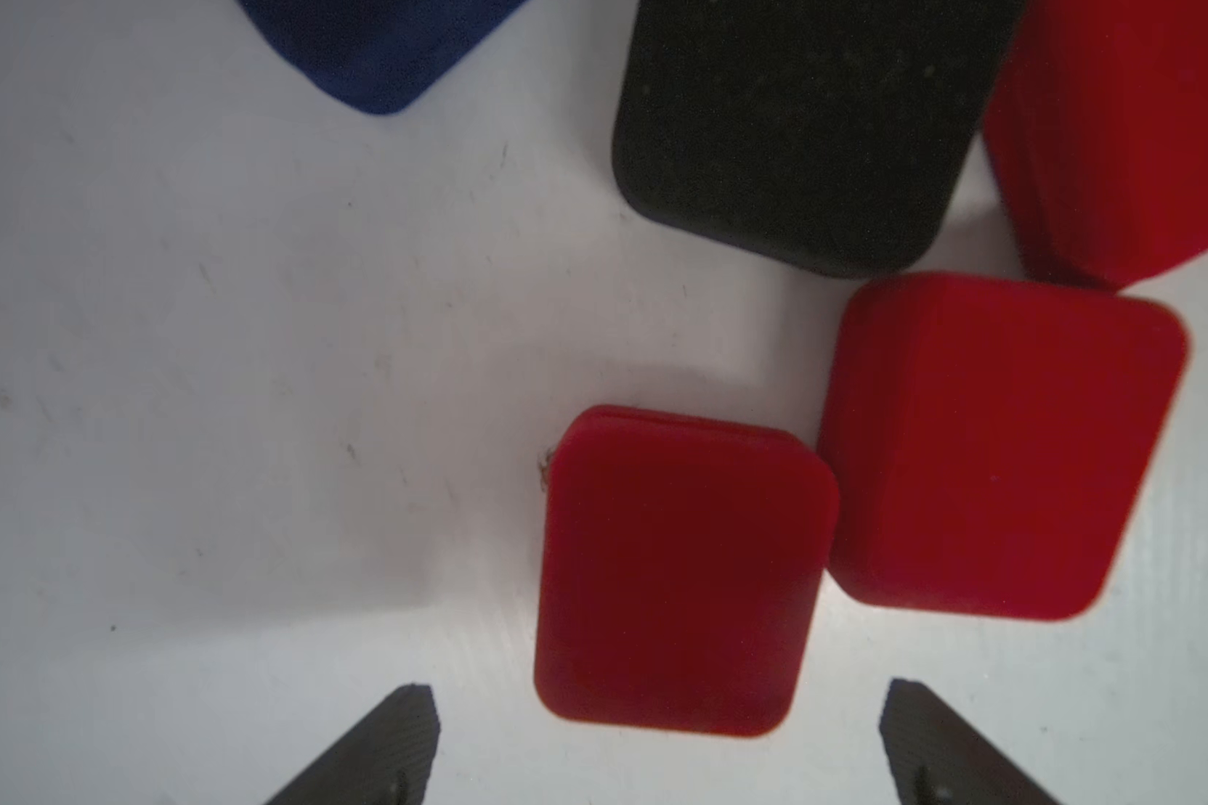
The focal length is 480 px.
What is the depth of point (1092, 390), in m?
0.09
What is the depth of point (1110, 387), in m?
0.09
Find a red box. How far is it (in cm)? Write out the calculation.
Location: (998, 399)
Edges: (973, 612), (1018, 282)
Apparent span = sqrt((1018 - 973)^2 + (612 - 282)^2) = 333 px
Physical span ≈ 6.0 cm
Distance from the camera = focal length * physical span / apparent span = 480 * 6.0 / 333 = 8.6 cm
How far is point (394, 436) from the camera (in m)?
0.11
